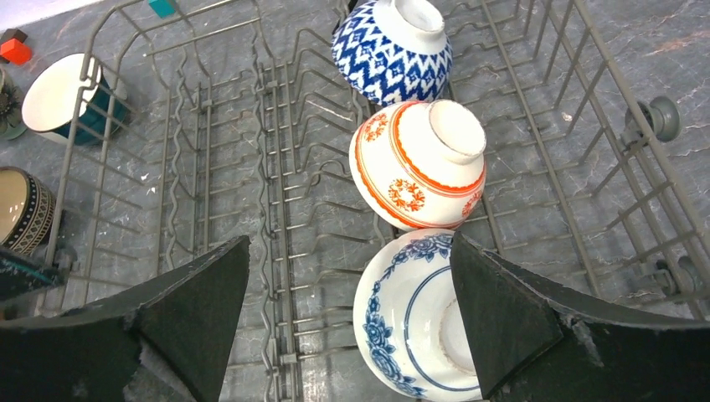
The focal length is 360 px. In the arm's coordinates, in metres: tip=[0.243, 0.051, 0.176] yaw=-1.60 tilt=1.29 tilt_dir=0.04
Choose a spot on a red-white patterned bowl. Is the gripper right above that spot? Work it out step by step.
Red-white patterned bowl: at (419, 164)
Where the gripper would land: (384, 278)
Gap right in the picture ≈ 0.026 m
Gap up in the picture ≈ 0.074 m
Picture right, in the arm's axes = (cos(yaw), sin(yaw)) = (cos(-1.60), sin(-1.60)) = (-0.029, -1.000)
Picture up, in the arm's axes = (-sin(yaw), cos(yaw)) = (1.000, -0.029)
Move = gap right × picture right + gap up × picture up = 0.026 × (-0.029, -1.000) + 0.074 × (1.000, -0.029) = (0.073, -0.028) m
New position = tip + move = (0.243, 0.051) + (0.073, -0.028) = (0.316, 0.023) m
Length of the move = √(0.073² + (-0.028)²) = 0.078 m
Lined up (within 0.02 m)? 0.078 ≥ 0.02, so no
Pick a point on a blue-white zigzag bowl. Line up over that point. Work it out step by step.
Blue-white zigzag bowl: at (391, 50)
Where the gripper would land: (384, 278)
Gap right in the picture ≈ 0.012 m
Gap up in the picture ≈ 0.176 m
Picture right, in the arm's axes = (cos(yaw), sin(yaw)) = (cos(-1.60), sin(-1.60)) = (-0.029, -1.000)
Picture up, in the arm's axes = (-sin(yaw), cos(yaw)) = (1.000, -0.029)
Move = gap right × picture right + gap up × picture up = 0.012 × (-0.029, -1.000) + 0.176 × (1.000, -0.029) = (0.176, -0.017) m
New position = tip + move = (0.243, 0.051) + (0.176, -0.017) = (0.419, 0.034) m
Length of the move = √(0.176² + (-0.017)²) = 0.177 m
Lined up to begin with (within 0.02 m)? 0.177 ≥ 0.02, so no
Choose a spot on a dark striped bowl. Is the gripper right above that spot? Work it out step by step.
Dark striped bowl: at (21, 209)
Where the gripper would land: (384, 278)
Gap right in the picture ≈ -0.380 m
Gap up in the picture ≈ 0.093 m
Picture right, in the arm's axes = (cos(yaw), sin(yaw)) = (cos(-1.60), sin(-1.60)) = (-0.029, -1.000)
Picture up, in the arm's axes = (-sin(yaw), cos(yaw)) = (1.000, -0.029)
Move = gap right × picture right + gap up × picture up = -0.380 × (-0.029, -1.000) + 0.093 × (1.000, -0.029) = (0.104, 0.377) m
New position = tip + move = (0.243, 0.051) + (0.104, 0.377) = (0.347, 0.428) m
Length of the move = √(0.104² + 0.377²) = 0.391 m
Lined up (within 0.02 m)? 0.391 ≥ 0.02, so no
